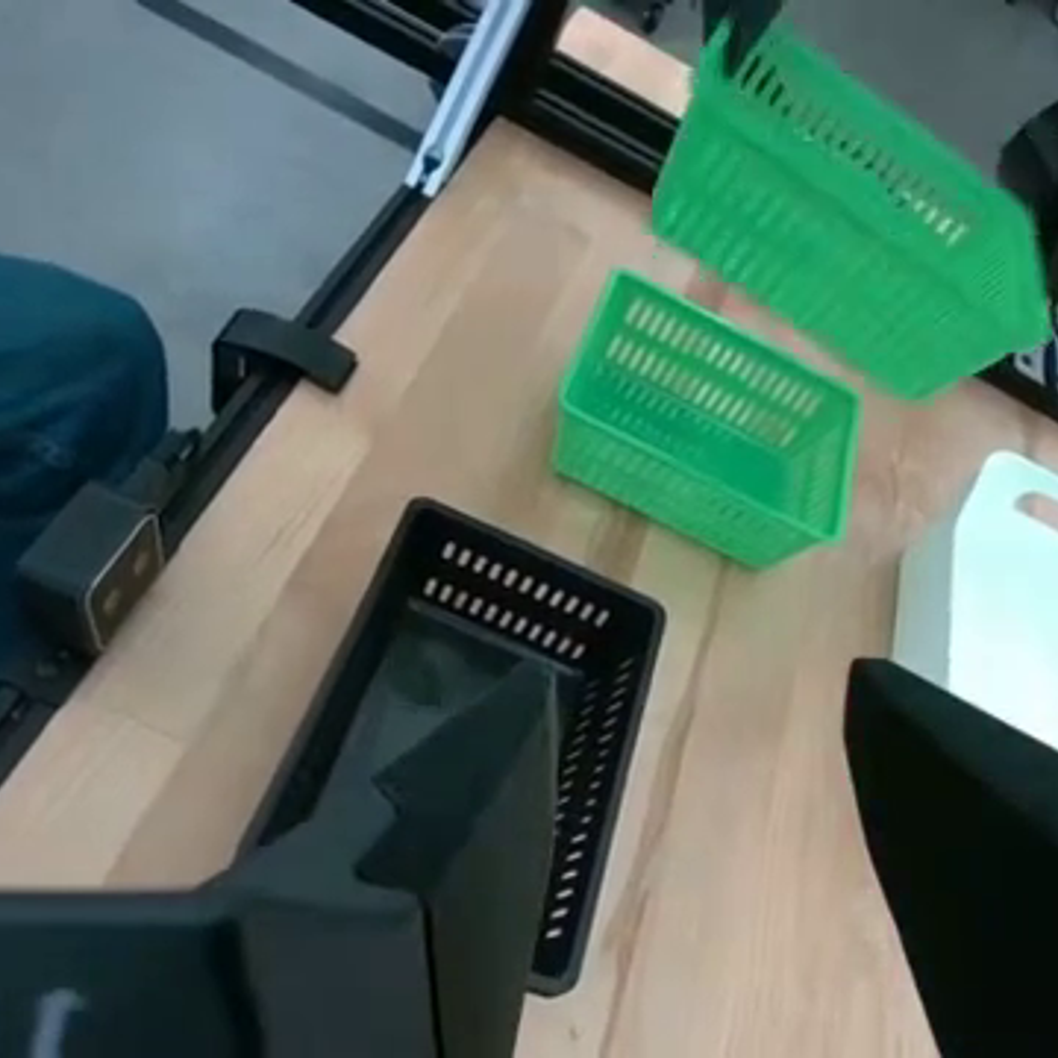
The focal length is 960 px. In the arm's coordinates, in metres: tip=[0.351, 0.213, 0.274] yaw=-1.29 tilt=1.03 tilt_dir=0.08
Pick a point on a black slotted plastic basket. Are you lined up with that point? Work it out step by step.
Black slotted plastic basket: pixel (509, 601)
Where the gripper would land if lowered straight down: (384, 1045)
Gap right in the image ≈ 0.025 m
Gap up in the image ≈ 0.162 m
Image right, in the arm's axes = (cos(yaw), sin(yaw)) = (cos(-1.29), sin(-1.29)) = (0.277, -0.961)
Image up, in the arm's axes = (-sin(yaw), cos(yaw)) = (0.961, 0.277)
Move = gap right × image right + gap up × image up = 0.025 × (0.277, -0.961) + 0.162 × (0.961, 0.277) = (0.163, 0.021) m
New position = tip + move = (0.351, 0.213) + (0.163, 0.021) = (0.514, 0.234) m
Distance to move = √(0.163² + 0.021²) = 0.164 m
Lined up (within 0.02 m)? 0.164 ≥ 0.02, so no
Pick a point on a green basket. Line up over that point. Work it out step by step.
Green basket: pixel (706, 427)
Where the gripper would land if lowered straight down: (384, 1045)
Gap right in the image ≈ 0.134 m
Gap up in the image ≈ 0.313 m
Image right, in the arm's axes = (cos(yaw), sin(yaw)) = (cos(-1.29), sin(-1.29)) = (0.277, -0.961)
Image up, in the arm's axes = (-sin(yaw), cos(yaw)) = (0.961, 0.277)
Move = gap right × image right + gap up × image up = 0.134 × (0.277, -0.961) + 0.313 × (0.961, 0.277) = (0.338, -0.042) m
New position = tip + move = (0.351, 0.213) + (0.338, -0.042) = (0.689, 0.171) m
Distance to move = √(0.338² + (-0.042)²) = 0.341 m
Lined up to begin with (within 0.02 m)? 0.341 ≥ 0.02, so no
